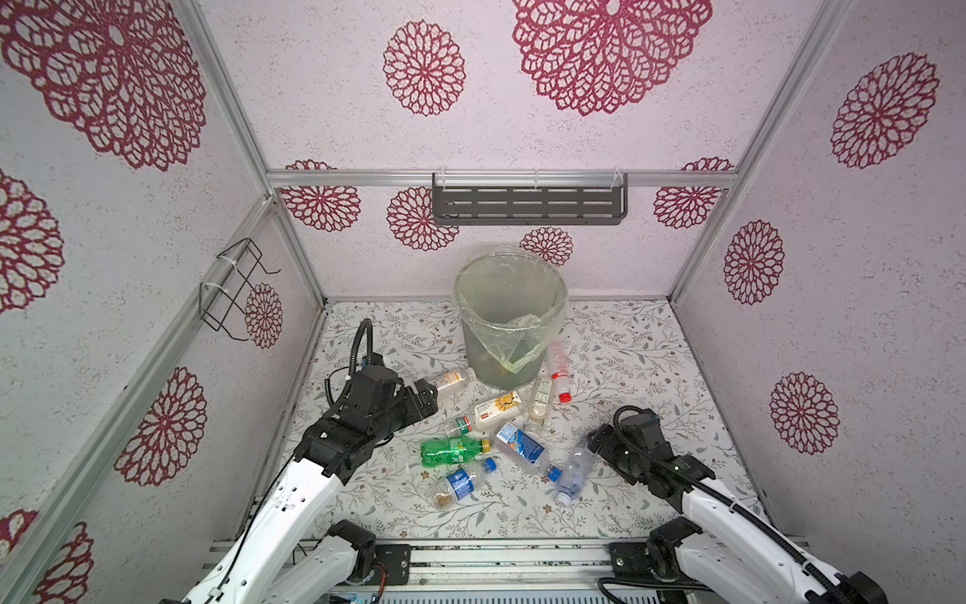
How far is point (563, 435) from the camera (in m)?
0.934
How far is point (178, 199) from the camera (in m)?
0.692
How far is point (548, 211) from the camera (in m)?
0.950
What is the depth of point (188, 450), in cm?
72.3
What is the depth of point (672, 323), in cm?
118.0
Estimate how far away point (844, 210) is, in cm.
71.0
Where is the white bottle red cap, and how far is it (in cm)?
(557, 358), 102.0 cm
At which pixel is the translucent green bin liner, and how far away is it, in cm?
(523, 296), 97.0 cm
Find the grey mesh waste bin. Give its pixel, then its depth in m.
(510, 313), 0.809 m
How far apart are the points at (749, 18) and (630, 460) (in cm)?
88.3
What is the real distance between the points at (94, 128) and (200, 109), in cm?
25.2
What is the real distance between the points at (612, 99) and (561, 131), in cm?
12.1
